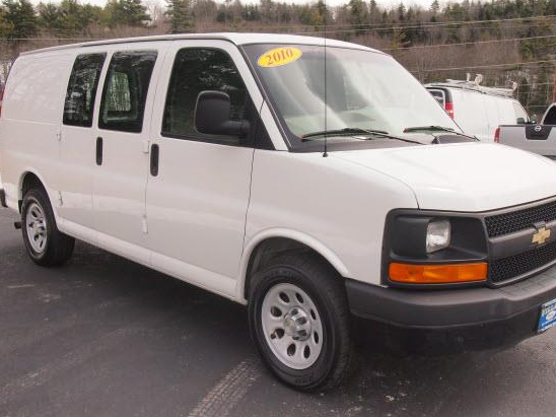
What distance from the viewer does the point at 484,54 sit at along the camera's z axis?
66158 mm

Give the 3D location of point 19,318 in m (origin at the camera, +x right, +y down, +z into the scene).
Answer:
(-2.07, 0.88, 4.53)

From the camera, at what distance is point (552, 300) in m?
3.07

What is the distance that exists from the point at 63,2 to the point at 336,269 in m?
84.7

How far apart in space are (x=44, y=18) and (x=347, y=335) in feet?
248

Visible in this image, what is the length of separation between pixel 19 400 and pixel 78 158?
7.43ft

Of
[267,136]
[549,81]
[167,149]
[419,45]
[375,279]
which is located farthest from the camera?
[419,45]

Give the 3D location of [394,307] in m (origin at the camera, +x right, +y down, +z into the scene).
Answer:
(0.57, 0.49, 2.73)

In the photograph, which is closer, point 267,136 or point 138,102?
point 267,136

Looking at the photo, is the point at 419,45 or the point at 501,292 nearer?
the point at 501,292

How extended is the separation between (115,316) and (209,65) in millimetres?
2165

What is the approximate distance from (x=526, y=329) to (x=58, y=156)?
13.8 feet

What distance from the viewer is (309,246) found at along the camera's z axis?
10.0 ft

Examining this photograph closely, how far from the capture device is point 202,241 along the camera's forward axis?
3.76m

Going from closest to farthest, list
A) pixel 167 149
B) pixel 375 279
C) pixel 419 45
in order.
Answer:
1. pixel 375 279
2. pixel 167 149
3. pixel 419 45

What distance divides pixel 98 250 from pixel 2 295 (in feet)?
5.24

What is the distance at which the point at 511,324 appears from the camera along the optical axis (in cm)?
283

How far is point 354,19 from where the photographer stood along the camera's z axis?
70.7m

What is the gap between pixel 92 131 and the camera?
472cm

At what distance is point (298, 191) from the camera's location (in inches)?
123

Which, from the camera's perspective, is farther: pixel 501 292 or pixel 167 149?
pixel 167 149

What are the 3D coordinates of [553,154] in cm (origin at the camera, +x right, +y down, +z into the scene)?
(516, -101, 1034)

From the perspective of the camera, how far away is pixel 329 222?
9.81 ft
